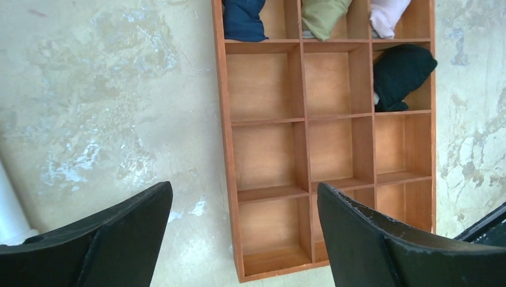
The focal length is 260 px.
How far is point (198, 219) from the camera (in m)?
0.315
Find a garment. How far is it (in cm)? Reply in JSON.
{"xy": [404, 66], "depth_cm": 30.1}
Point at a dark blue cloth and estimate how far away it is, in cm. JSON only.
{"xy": [243, 25], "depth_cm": 26.1}
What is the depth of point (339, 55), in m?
0.334
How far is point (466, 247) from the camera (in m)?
0.063
